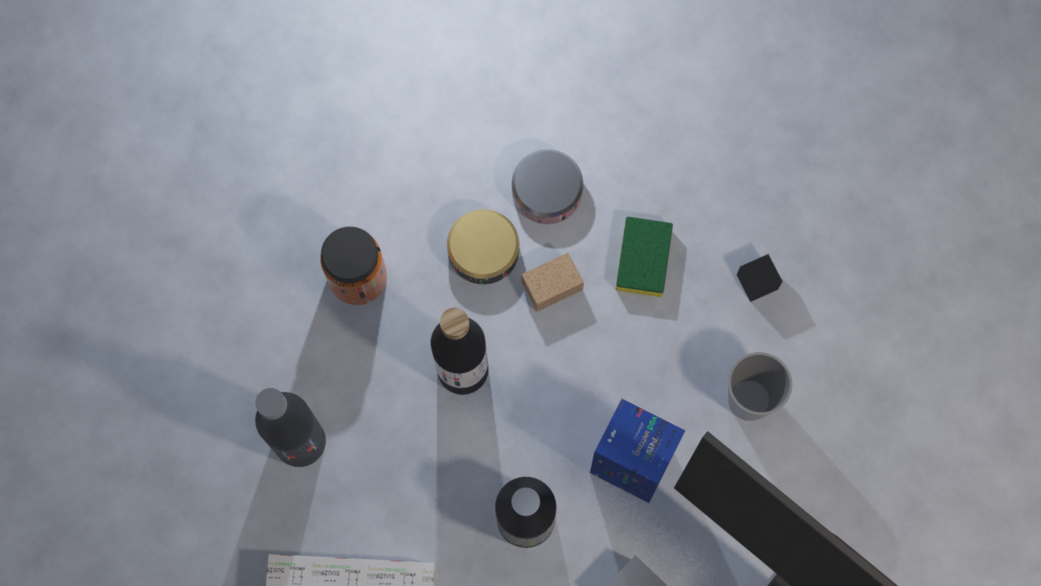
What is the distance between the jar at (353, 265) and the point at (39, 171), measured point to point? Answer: ~1.4 feet
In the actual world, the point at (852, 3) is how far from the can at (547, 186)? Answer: It's about 1.5 feet.
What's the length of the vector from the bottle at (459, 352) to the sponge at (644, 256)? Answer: Estimated: 1.0 feet.
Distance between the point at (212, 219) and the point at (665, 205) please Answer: Straight line: 1.8 feet.
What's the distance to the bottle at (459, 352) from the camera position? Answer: Estimated at 5.9 feet.
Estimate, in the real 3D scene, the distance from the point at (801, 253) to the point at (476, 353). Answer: About 1.4 feet apart.
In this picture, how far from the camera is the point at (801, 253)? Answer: Maybe 6.5 feet.
